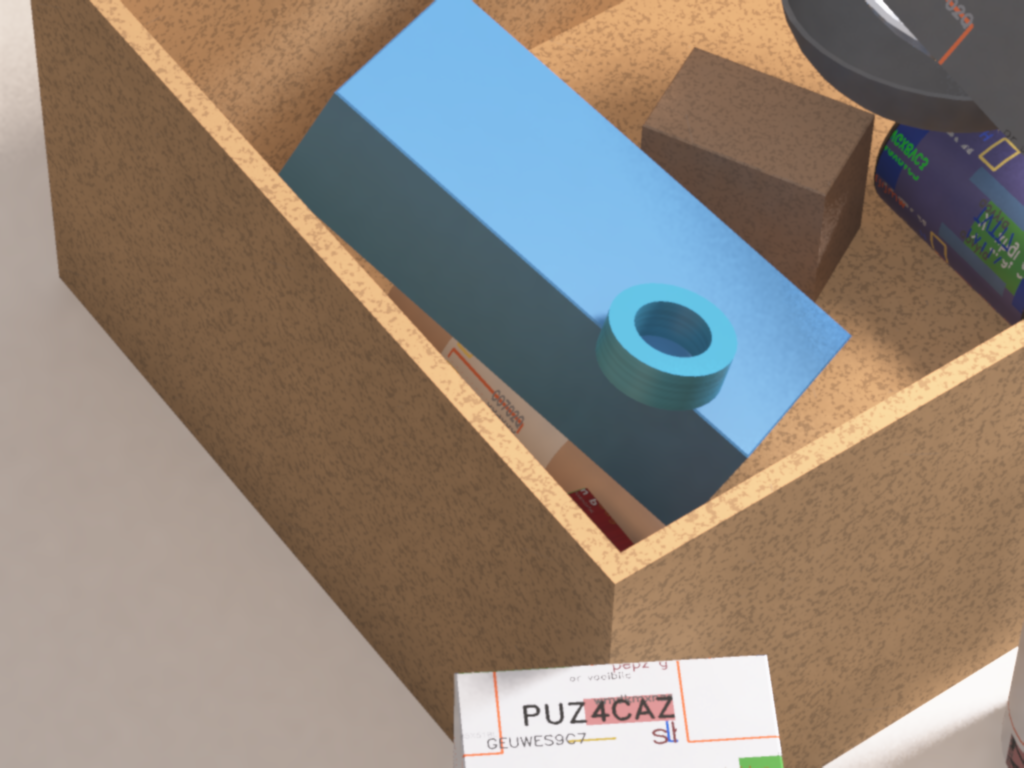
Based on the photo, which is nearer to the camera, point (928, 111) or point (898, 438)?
point (898, 438)

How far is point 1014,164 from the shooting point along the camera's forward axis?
5.810 feet

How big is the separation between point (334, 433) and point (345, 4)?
26.0cm

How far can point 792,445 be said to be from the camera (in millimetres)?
1765

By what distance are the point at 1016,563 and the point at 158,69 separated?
1.302ft

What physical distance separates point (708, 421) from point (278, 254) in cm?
18.6

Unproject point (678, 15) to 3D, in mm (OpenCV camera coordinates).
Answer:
(78, -174, 1924)

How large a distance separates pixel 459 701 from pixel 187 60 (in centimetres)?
40.3

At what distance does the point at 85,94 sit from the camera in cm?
167.9

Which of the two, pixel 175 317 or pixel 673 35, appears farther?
pixel 673 35

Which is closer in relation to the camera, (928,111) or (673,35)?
(928,111)

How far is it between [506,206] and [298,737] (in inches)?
9.22

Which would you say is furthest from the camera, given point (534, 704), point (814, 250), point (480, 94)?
point (814, 250)

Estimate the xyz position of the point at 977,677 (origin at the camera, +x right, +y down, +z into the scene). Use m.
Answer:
(0.193, 0.122, 1.695)

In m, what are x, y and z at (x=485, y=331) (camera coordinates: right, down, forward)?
(-0.011, -0.021, 1.662)

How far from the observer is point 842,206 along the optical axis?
179.3cm

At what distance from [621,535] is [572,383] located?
0.067 metres

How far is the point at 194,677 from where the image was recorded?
1.687 meters

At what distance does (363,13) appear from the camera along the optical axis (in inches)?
71.29

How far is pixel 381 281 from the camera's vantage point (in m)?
1.819

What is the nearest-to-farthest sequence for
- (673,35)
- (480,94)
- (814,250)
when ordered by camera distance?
(480,94) → (814,250) → (673,35)

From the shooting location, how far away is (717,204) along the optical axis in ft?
5.880

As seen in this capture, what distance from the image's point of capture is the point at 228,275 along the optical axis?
163.6cm
